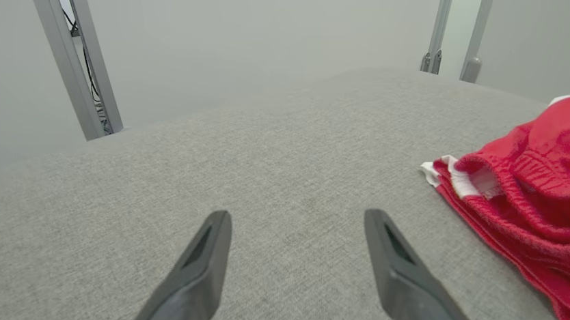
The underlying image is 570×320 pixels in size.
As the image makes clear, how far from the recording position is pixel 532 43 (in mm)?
905

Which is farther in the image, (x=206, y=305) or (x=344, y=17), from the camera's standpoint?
(x=344, y=17)

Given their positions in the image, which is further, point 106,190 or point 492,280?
point 106,190

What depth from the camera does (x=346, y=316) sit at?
0.476ft

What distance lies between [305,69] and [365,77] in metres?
0.346

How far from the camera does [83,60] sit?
51.8 centimetres

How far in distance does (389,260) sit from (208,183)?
0.170 meters

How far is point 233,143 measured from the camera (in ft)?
0.934

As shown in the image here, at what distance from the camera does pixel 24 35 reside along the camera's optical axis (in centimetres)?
45.4

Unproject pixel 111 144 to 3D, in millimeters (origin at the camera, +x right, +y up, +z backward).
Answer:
(-145, 13, -292)

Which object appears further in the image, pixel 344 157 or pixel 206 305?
pixel 344 157

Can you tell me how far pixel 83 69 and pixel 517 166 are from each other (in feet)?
1.863

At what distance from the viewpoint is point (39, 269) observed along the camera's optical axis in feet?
0.550

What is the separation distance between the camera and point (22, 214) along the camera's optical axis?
209 mm

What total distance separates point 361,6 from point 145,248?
81.8cm

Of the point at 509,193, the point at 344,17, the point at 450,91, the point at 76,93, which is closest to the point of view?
the point at 509,193

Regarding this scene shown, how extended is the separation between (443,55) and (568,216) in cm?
113.2

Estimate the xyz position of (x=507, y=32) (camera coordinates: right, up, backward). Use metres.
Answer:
(0.645, 0.372, -0.947)

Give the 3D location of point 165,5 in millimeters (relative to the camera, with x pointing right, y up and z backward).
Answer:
(-189, 245, -555)

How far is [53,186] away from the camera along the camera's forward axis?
9.30 inches

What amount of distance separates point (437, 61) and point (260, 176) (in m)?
1.101

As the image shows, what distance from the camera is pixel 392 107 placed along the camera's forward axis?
36.3cm

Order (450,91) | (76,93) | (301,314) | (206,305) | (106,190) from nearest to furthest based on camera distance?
(206,305) < (301,314) < (106,190) < (450,91) < (76,93)
